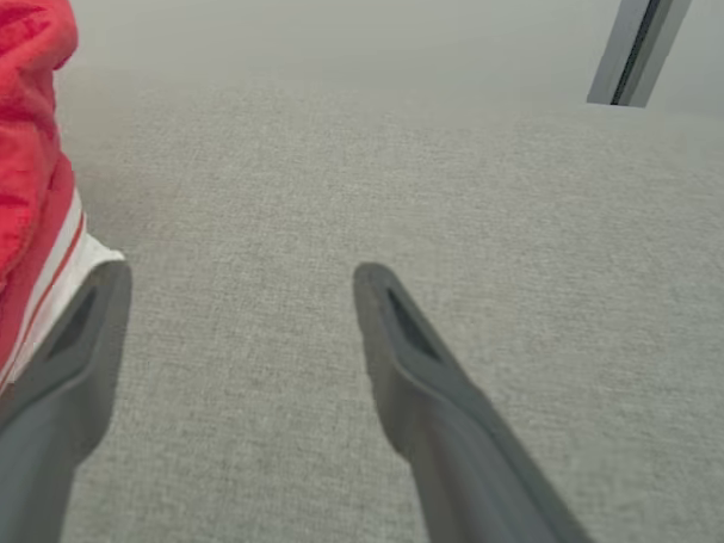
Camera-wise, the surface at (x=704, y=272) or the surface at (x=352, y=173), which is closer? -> surface at (x=704, y=272)
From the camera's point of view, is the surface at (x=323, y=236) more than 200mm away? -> yes
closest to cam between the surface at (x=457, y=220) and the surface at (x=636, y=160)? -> surface at (x=457, y=220)
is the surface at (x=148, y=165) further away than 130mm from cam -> yes
